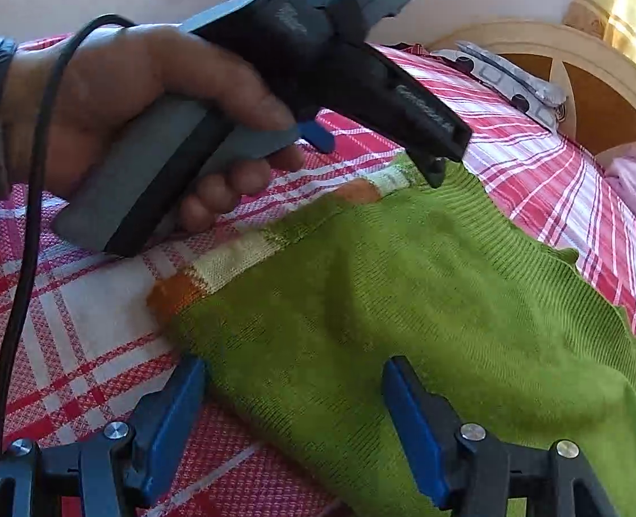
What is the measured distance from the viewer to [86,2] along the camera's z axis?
31.95 inches

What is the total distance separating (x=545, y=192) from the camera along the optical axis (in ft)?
1.360

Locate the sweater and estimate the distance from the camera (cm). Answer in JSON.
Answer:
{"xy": [431, 309], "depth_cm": 15.0}

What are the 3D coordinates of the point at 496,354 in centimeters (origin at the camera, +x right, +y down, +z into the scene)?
(8.5, 4.4, 14.6)

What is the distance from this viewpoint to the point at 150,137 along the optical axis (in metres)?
0.117

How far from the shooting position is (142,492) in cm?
5.3

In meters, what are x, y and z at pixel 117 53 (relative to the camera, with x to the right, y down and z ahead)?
(-0.071, -0.076, 0.095)

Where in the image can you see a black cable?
(32, 241)

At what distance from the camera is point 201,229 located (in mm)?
156

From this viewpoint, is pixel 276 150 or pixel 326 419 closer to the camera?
pixel 326 419

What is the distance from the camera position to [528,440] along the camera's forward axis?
0.121m

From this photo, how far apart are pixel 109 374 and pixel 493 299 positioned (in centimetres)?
18.7

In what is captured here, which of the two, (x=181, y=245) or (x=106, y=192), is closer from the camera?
(x=106, y=192)

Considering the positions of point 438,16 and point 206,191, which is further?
point 438,16

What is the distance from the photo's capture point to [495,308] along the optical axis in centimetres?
17.2

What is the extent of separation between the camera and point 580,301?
21.9cm

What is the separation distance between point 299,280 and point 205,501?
3.60 inches

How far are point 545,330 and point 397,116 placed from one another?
15.2cm

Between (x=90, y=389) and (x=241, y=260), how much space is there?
7.8cm
